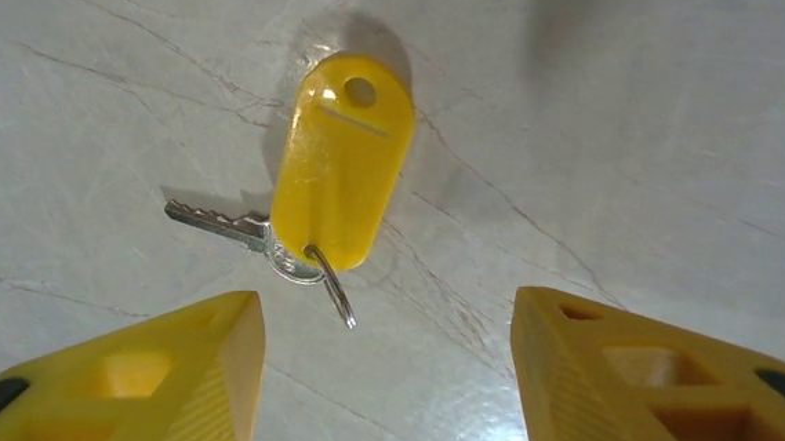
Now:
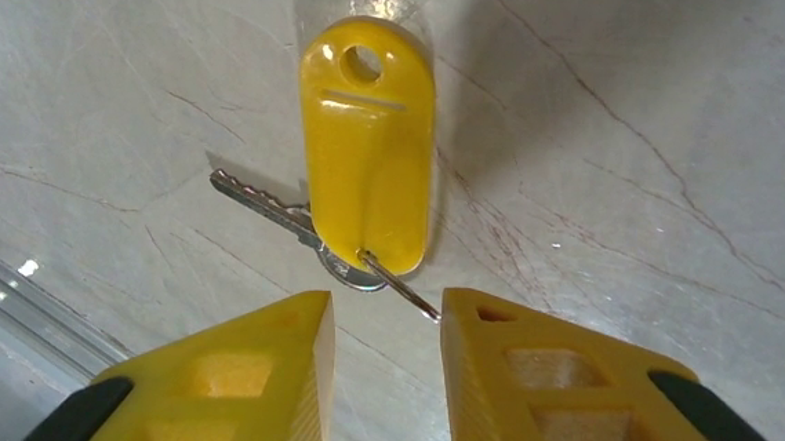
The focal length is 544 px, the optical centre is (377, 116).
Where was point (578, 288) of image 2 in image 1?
hidden
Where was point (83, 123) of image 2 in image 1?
[103, 243]
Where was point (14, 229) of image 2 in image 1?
[14, 339]
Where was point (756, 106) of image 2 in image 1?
[631, 222]
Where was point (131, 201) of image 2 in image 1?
[144, 308]
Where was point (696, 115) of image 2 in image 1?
[594, 228]
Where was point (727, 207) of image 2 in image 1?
[624, 288]
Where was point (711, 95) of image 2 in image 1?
[602, 216]
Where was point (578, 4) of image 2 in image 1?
[509, 159]
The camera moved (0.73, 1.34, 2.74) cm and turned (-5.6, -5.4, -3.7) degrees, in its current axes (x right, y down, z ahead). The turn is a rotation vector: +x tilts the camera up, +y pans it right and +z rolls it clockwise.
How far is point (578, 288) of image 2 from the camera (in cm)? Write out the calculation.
Match in image 1: hidden, so can't triangulate
Depth by eye ≈ 8.8 cm
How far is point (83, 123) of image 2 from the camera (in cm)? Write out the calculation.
Match in image 1: (103, 243)
Lens distortion: small
Without the rotation = (103, 243) rotated by (5.6, 5.4, 3.7) degrees = (163, 169)
Disparity in x = 163 − 83 = 80 px
Pixels from centre = 163 − 377 = -214 px
Depth = (focal length × move right − pixels from centre × move ahead) / disparity = (544 × 0.73 − (-214) × 2.74) / 80 = (397.12 − (-586.36)) / 80 = 983.48 / 80 = 12.3 cm
